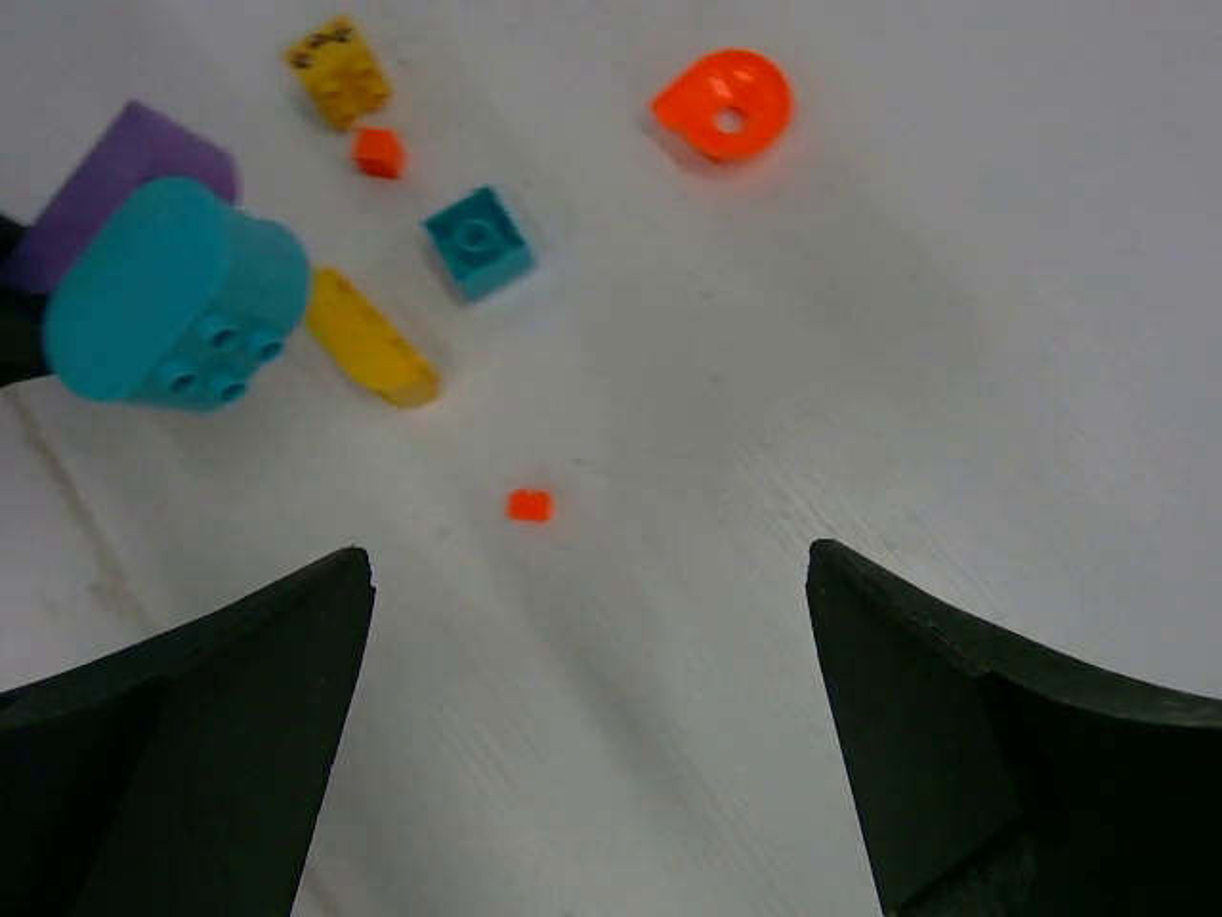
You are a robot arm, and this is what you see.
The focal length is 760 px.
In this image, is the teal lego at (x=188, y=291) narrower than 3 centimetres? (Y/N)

N

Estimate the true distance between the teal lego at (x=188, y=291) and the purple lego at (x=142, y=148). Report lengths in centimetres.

They're about 4.1 centimetres apart.

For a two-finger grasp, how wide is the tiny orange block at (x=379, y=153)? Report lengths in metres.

The tiny orange block at (x=379, y=153): about 0.020 metres.

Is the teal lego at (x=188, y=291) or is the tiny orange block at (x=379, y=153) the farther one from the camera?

It's the tiny orange block.

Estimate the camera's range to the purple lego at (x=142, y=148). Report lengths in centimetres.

It's 19.4 centimetres away.

